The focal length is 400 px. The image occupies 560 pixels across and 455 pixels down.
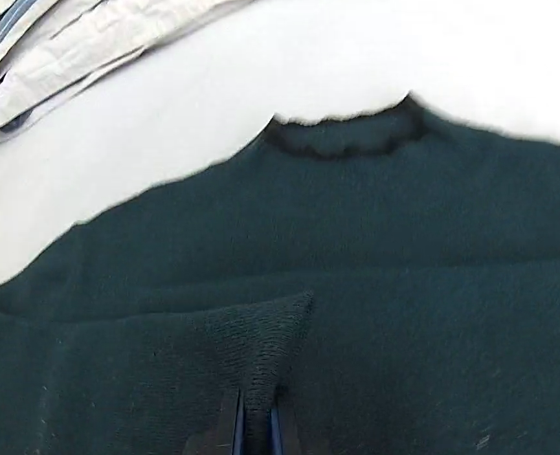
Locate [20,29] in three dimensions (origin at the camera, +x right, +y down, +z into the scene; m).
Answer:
(-0.462, -0.395, 0.561)

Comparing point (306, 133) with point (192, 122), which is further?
point (192, 122)

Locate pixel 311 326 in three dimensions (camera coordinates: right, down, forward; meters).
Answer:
(0.013, 0.040, 0.161)

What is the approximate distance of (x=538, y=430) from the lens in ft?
0.343

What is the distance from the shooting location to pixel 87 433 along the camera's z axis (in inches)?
6.09

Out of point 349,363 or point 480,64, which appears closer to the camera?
point 349,363

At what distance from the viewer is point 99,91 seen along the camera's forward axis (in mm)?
529

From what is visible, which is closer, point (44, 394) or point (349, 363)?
point (349, 363)

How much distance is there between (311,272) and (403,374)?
0.065 meters

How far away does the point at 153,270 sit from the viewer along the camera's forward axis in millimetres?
221

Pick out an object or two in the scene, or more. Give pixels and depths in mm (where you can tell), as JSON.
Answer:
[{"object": "sweater", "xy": [461, 300], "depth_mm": 146}, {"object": "folded sleeve cuff", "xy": [267, 332]}]

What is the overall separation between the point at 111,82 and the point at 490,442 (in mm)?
605

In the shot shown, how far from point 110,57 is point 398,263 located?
58.0cm

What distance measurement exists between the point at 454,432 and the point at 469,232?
0.091 m

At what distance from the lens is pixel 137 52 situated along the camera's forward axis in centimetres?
54.8

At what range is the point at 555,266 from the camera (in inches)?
5.51

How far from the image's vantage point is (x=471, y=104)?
23.5cm

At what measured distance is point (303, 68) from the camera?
33.3cm
